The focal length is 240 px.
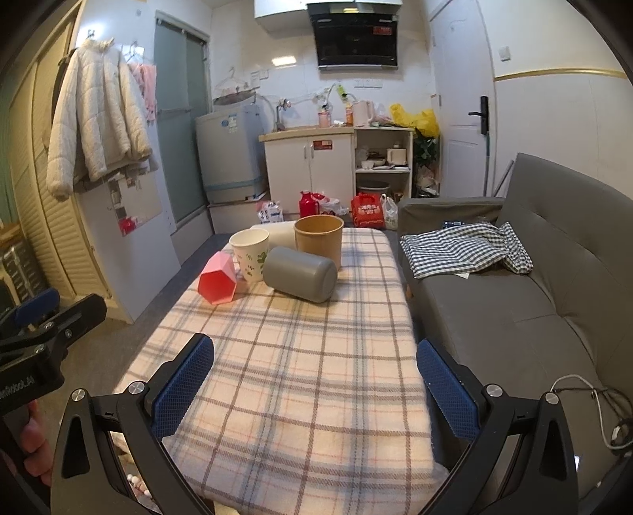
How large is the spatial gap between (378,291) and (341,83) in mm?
2213

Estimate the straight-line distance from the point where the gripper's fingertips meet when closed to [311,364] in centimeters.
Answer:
17.3

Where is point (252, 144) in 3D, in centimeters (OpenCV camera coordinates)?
(-52.7, -99.4, 177.7)

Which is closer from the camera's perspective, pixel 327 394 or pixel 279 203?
pixel 327 394

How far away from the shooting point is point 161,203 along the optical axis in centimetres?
137.4

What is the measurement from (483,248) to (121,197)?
1737mm

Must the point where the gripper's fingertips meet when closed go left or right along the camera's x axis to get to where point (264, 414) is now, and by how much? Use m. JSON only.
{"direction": "left", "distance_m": 0.057}

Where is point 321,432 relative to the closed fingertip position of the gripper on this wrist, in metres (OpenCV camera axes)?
(0.003, 0.128, 0.072)

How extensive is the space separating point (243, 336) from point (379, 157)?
207.4cm

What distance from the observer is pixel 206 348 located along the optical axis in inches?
3.85

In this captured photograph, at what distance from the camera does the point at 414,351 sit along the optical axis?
280 millimetres

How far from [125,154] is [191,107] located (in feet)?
3.844

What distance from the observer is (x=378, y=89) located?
177.3 centimetres

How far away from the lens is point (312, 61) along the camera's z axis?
66.27 inches

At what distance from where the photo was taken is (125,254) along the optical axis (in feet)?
3.433

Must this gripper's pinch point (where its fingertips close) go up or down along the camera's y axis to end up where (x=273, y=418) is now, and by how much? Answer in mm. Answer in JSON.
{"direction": "down", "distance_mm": 123}

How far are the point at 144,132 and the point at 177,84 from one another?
100.4 centimetres

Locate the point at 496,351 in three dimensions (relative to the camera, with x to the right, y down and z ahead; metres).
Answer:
(0.447, 0.213, 0.458)

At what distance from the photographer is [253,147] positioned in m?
1.792

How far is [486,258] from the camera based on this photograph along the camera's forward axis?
72.4 centimetres

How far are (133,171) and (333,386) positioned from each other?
1.450 metres

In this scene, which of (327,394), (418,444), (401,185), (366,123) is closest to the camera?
(418,444)

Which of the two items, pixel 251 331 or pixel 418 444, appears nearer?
pixel 418 444

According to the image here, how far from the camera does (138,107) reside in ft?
2.514

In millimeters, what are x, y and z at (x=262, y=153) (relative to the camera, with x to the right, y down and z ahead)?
(-483, -993, 1972)

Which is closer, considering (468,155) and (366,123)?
(468,155)

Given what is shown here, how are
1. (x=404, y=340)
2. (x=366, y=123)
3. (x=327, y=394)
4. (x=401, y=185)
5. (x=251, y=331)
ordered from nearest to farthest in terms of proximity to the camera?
(x=327, y=394) → (x=404, y=340) → (x=251, y=331) → (x=366, y=123) → (x=401, y=185)
